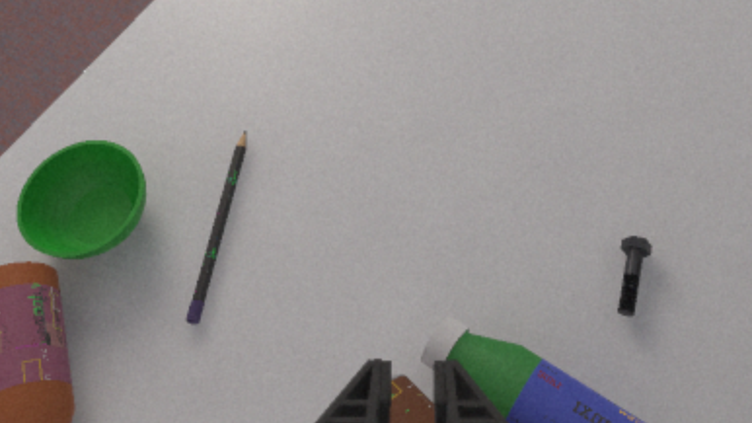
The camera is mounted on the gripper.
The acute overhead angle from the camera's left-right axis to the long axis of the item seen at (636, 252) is 73°.
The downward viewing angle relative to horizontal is 64°.
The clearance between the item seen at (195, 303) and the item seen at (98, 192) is 0.04 m.
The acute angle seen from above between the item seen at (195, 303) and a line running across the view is 81°.
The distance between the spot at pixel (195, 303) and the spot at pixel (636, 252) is 0.27 m.
